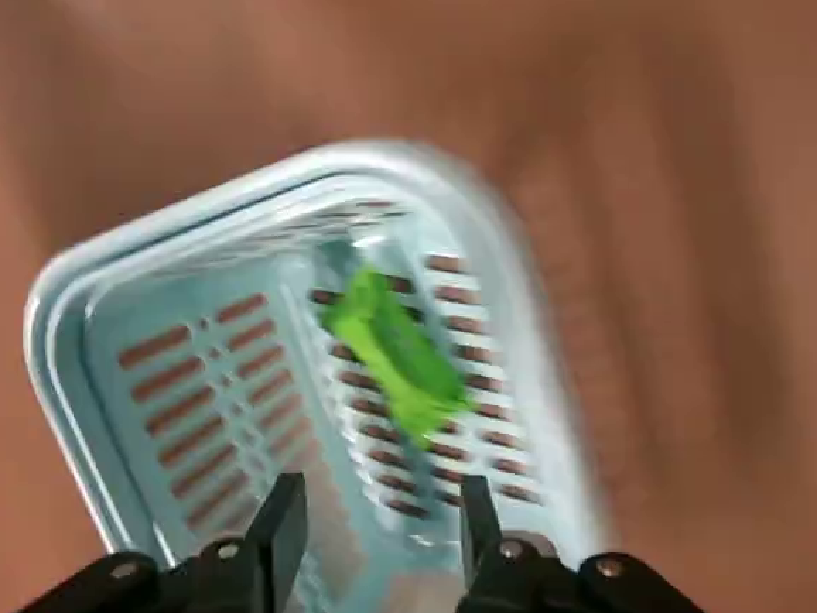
(1) Going 10 cm along the direction the fingers point: short of the green snack still? Answer yes or no.
Solution: yes
(2) Please say if the green snack is on the left or right of the tool.
Solution: right
